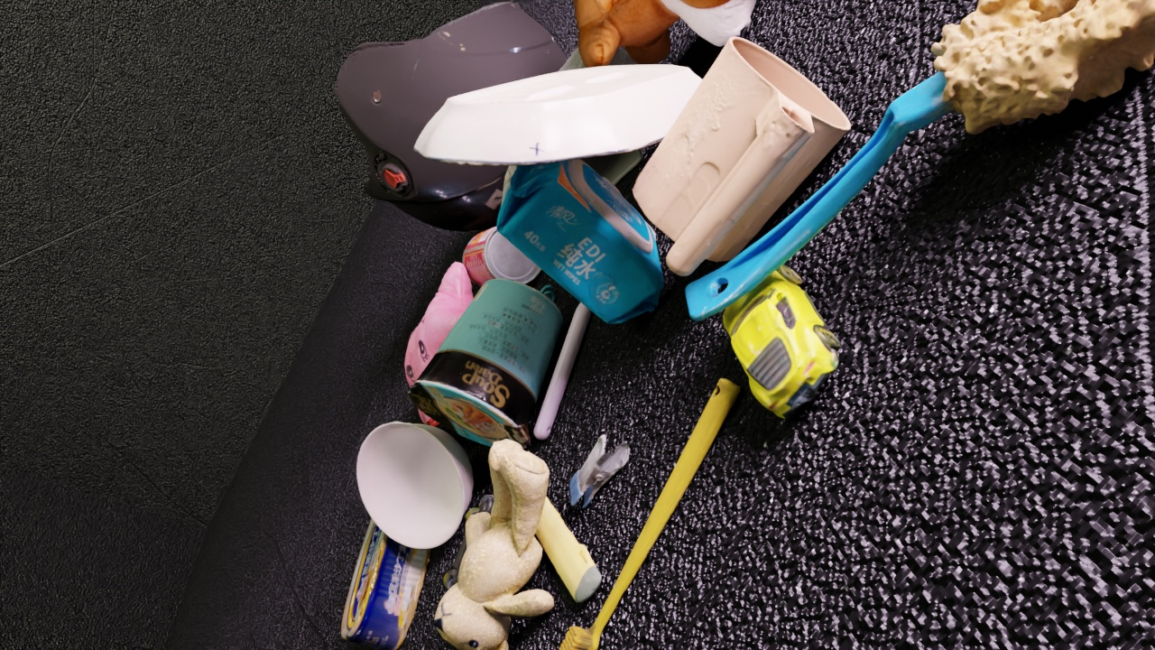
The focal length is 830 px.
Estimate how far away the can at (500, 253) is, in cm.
88.3
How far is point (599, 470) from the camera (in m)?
0.535
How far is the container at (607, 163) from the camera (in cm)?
77.4
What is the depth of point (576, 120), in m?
0.560
